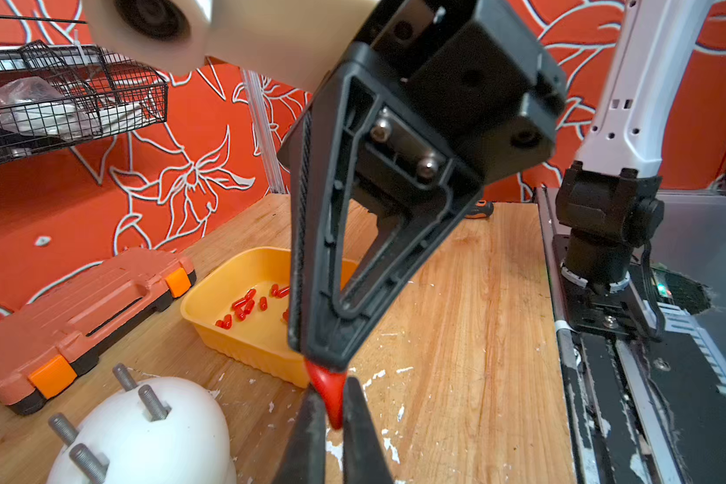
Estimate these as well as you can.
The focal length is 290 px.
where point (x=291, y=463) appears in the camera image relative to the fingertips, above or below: below
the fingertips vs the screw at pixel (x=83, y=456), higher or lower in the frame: higher
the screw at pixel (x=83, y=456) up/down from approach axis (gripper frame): 0.100 m down
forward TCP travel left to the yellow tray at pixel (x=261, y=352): 0.160 m
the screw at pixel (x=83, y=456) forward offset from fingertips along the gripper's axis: 0.034 m
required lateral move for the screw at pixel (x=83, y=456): left
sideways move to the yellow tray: 0.075 m left
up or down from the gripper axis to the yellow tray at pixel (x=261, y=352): down
